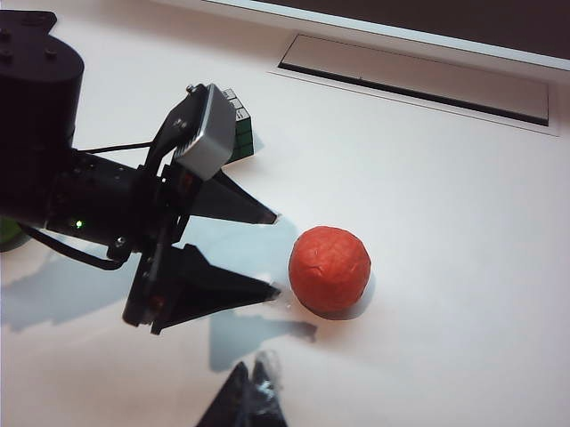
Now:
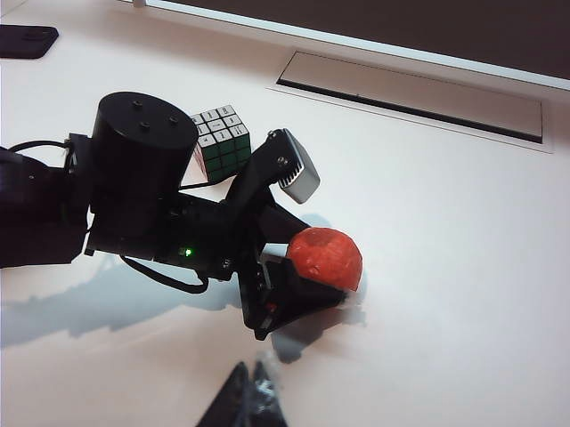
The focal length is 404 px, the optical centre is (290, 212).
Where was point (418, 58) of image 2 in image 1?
[422, 40]
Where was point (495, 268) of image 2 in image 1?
[499, 251]
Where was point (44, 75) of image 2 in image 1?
hidden
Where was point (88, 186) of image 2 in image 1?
moved
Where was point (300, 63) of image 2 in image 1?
[302, 46]
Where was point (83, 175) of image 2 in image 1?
moved
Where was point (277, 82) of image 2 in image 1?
[278, 65]
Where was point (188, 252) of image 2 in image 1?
moved
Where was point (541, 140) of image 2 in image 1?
[547, 123]
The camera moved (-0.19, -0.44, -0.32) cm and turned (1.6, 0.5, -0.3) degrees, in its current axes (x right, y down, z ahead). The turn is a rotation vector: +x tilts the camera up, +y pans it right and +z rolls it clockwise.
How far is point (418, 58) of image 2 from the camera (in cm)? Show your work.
Same point in image 1: (422, 40)
Lens distortion: small
With the camera's turn undone = (422, 40) rotated by (-1.6, -0.5, 0.3) degrees = (417, 54)
Shift in y = 54 - 58 = -4 px, too small to triangulate
Depth ≈ 63.4 cm
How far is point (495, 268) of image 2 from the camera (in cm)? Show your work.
Same point in image 1: (499, 251)
Lens distortion: small
With the camera's turn undone = (499, 251) rotated by (-1.6, -0.5, 0.3) degrees = (495, 263)
Shift in y = 263 - 268 = -5 px, too small to triangulate
Depth ≈ 41.1 cm
